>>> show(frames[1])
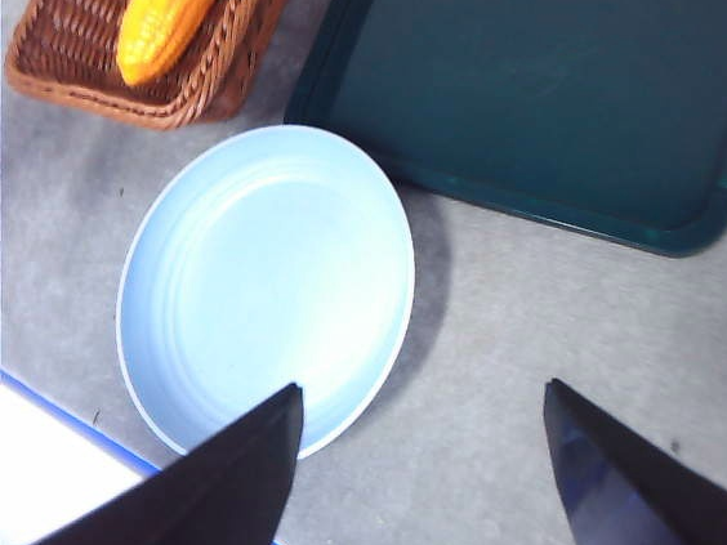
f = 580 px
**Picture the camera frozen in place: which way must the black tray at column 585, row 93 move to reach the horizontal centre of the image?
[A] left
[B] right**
A

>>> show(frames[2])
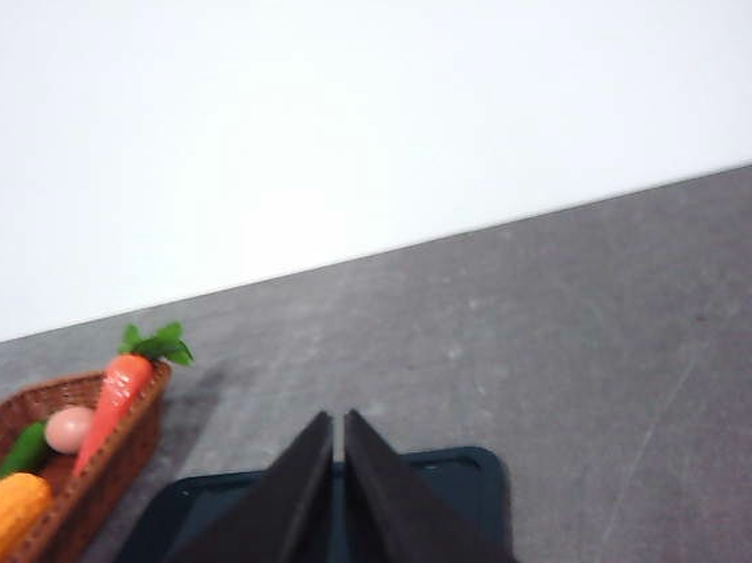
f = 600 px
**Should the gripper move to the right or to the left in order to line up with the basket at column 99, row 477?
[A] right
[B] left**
B

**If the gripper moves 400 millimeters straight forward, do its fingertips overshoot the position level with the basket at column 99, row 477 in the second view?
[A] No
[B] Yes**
B

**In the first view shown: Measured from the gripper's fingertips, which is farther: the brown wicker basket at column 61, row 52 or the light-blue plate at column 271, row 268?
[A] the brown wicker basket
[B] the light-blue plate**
A

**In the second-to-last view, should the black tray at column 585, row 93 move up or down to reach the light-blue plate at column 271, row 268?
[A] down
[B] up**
A

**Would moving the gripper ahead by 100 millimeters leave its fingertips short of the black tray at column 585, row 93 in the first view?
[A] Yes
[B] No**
A

